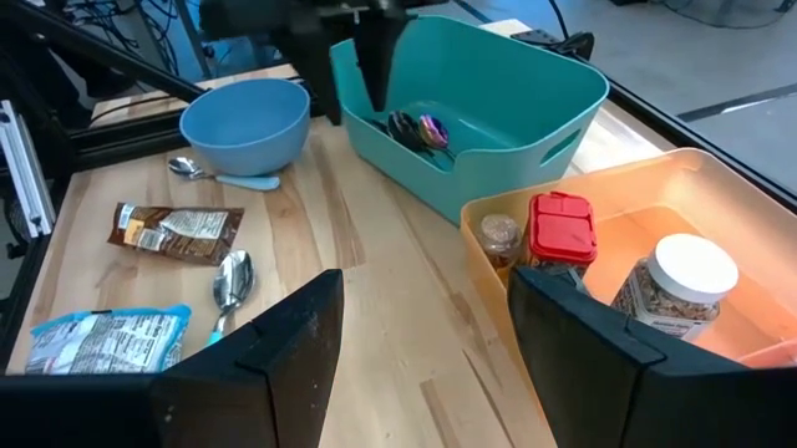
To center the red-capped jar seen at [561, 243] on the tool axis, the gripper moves 10.9 cm right and 6.3 cm down.
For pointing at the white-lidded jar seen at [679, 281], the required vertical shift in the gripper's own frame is down.
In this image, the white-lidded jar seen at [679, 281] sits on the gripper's right.
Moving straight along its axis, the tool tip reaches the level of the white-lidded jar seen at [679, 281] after 11.5 cm.
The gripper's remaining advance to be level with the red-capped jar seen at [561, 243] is 17.4 cm.
